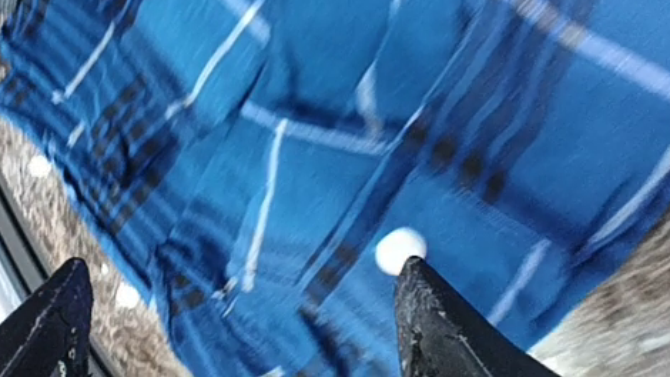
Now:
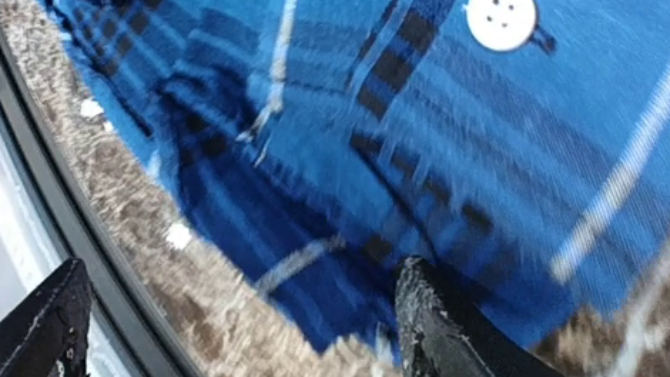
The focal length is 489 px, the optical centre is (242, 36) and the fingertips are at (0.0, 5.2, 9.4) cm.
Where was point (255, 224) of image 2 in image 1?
[215, 364]
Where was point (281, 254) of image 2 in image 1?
out of view
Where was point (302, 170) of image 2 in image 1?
[258, 321]
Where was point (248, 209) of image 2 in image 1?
[212, 353]
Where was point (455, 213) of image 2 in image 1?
[364, 362]
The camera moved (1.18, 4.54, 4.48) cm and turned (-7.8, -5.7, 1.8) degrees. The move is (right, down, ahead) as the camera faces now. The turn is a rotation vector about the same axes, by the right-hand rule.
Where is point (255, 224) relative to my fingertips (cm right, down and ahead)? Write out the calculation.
In image 1: (215, 364)
Lens distortion: too large to triangulate
Depth ≈ 10.8 cm
Right of the camera ≈ 0.3 cm
Down from the camera ≈ 4.4 cm
Offset = (right, down, depth) - fingertips = (0.3, 4.4, 10.8) - (0.0, 5.2, 9.4) = (0.3, -0.8, 1.4) cm
Is that point where the fingertips would close? no
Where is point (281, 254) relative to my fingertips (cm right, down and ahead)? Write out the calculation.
In image 1: out of view, so can't triangulate
Depth ≈ 10.3 cm
Right of the camera ≈ 0.9 cm
Down from the camera ≈ 4.9 cm
Offset = (right, down, depth) - fingertips = (0.9, 4.9, 10.3) - (0.0, 5.2, 9.4) = (0.9, -0.3, 0.9) cm
Is that point where the fingertips would close? maybe
